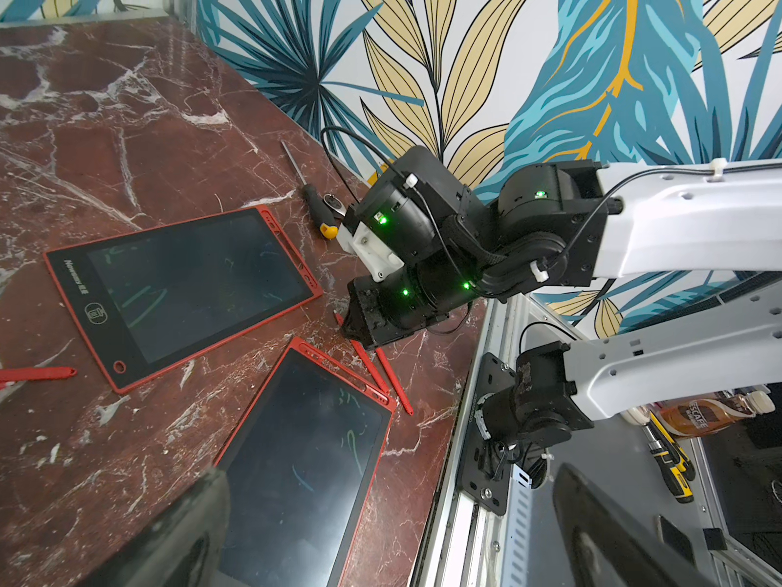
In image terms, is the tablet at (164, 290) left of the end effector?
Yes
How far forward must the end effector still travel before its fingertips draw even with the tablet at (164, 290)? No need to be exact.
Approx. 23 centimetres
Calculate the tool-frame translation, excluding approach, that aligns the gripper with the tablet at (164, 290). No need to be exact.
23 centimetres left and 6 centimetres down
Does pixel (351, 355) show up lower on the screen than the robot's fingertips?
No
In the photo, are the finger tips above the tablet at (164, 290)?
No
